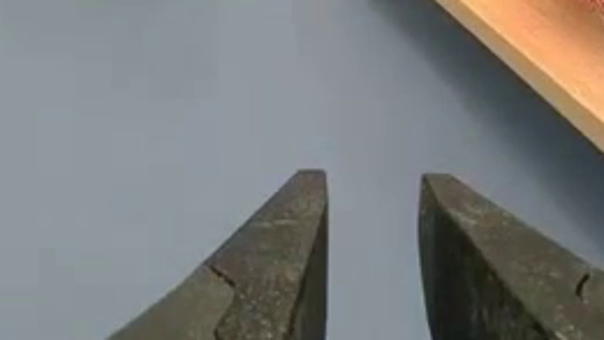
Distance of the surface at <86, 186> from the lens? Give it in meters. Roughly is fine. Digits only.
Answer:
0.33
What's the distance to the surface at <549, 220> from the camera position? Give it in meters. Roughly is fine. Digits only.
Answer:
0.31
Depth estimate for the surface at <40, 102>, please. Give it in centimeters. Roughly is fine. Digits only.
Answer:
39
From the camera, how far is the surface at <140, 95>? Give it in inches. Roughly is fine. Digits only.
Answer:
15
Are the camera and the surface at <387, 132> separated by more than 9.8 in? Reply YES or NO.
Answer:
YES
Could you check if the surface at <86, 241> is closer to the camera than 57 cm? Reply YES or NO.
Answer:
YES
